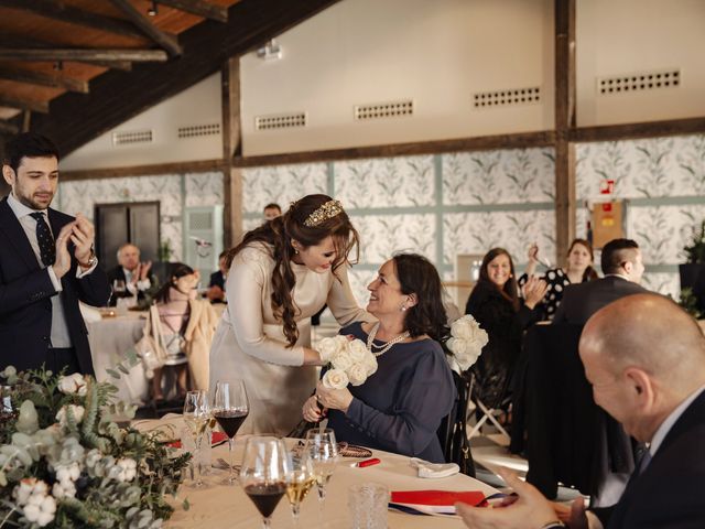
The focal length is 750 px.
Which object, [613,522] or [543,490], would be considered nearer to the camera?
[613,522]

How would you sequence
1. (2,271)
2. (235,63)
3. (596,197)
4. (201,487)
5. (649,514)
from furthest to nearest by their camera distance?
1. (235,63)
2. (596,197)
3. (2,271)
4. (201,487)
5. (649,514)

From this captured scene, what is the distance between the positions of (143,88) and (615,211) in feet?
24.0

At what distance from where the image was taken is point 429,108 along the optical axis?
10.0 m

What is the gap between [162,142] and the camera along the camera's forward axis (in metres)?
12.2

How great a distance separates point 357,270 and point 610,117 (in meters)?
4.06

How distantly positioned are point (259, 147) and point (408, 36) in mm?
2785

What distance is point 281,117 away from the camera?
36.5 ft

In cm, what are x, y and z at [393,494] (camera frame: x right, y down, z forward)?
(10, 54, 176)

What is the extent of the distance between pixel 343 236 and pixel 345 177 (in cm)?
824

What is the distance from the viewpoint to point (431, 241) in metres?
10.5

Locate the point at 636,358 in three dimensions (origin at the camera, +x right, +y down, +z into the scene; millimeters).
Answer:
(496, 165, 1317)

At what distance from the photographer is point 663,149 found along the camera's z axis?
8922mm

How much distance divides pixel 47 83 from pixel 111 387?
34.8 ft

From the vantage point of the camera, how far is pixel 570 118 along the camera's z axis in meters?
9.10

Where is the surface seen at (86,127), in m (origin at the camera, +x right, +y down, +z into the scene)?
(-4.37, -2.25, 12.36)

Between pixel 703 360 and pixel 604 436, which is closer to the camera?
pixel 703 360

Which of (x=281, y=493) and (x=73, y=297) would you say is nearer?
(x=281, y=493)

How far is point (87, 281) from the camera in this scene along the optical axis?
290 centimetres

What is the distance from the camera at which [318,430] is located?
1688mm

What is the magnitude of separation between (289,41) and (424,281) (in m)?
8.93

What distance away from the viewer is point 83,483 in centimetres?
129

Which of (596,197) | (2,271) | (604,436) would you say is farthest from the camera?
(596,197)
